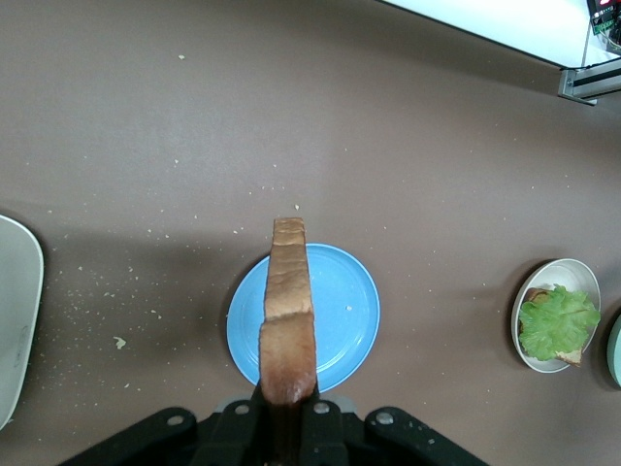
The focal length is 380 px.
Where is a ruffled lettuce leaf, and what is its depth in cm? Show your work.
Location: (557, 320)
Endpoints: (540, 294), (572, 350)
Apparent span = sqrt((572 - 540)^2 + (350 - 294)^2) = 64 px
Real span ≈ 10.8 cm
Distance from the camera = focal length * real span / apparent span = 380 * 10.8 / 64 = 64.1 cm
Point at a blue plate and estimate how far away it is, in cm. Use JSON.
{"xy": [345, 298], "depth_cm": 49.9}
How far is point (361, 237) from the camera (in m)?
0.504
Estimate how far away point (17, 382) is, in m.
0.364
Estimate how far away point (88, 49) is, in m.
0.372
